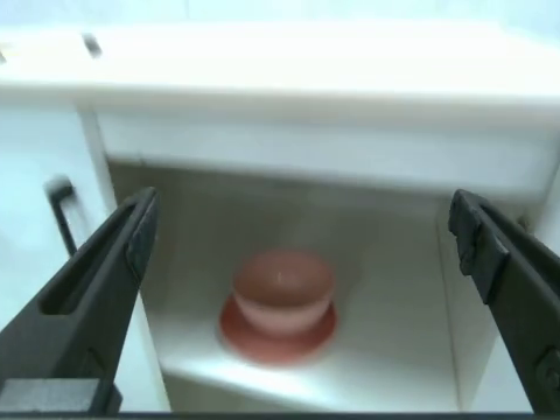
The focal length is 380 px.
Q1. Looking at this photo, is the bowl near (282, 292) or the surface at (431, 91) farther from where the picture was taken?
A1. the bowl near (282, 292)

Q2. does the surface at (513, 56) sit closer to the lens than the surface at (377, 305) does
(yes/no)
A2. yes

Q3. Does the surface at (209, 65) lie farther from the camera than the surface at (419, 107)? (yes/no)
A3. yes

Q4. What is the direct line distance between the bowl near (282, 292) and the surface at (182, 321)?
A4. 15.1 cm

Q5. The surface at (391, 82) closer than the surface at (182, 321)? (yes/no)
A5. yes

